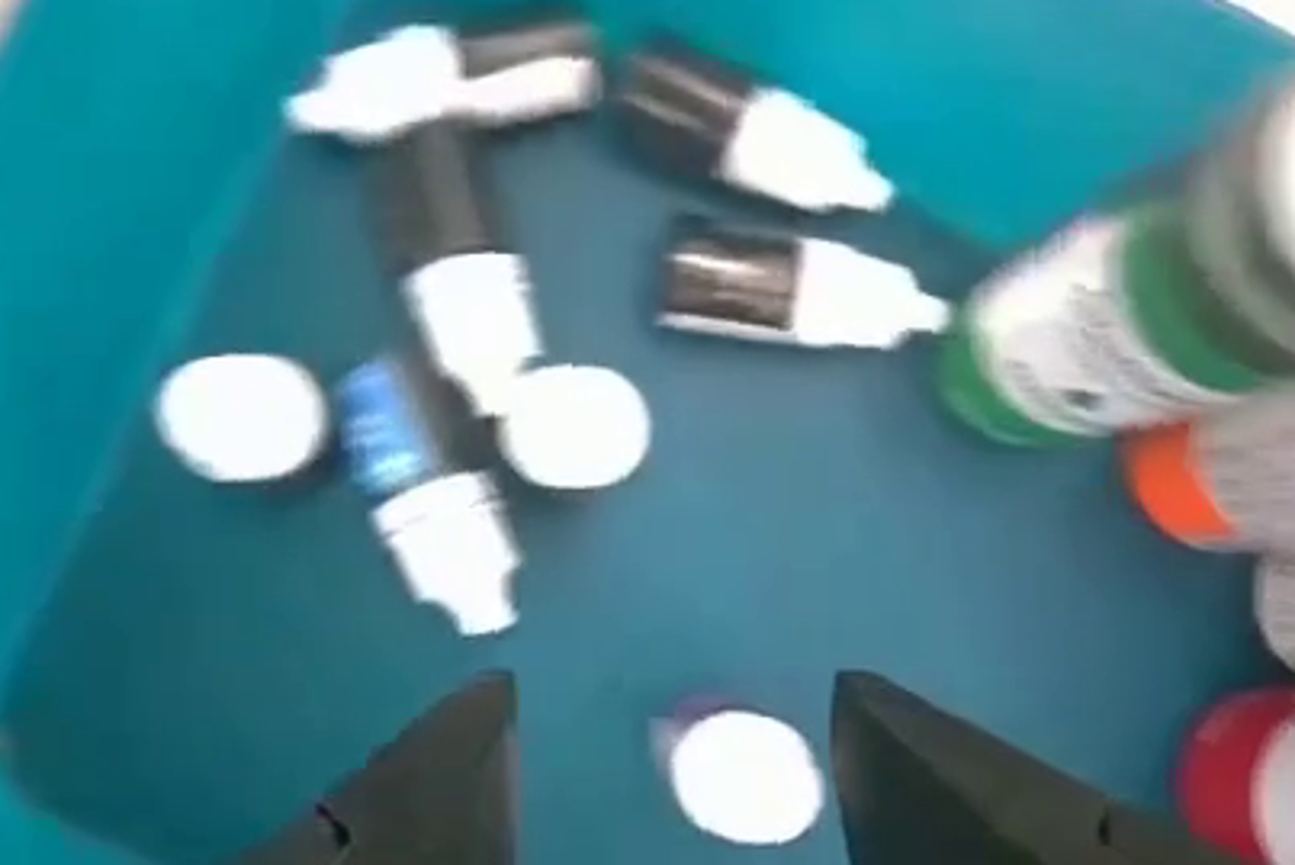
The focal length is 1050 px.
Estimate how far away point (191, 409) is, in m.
0.140
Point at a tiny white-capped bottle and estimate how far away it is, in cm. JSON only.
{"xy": [724, 127], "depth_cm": 17.1}
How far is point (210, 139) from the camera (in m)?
0.166
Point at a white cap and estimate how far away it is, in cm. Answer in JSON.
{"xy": [239, 400], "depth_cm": 14.2}
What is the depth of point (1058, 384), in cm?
15.3
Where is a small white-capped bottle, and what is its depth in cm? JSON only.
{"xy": [759, 284], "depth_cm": 16.9}
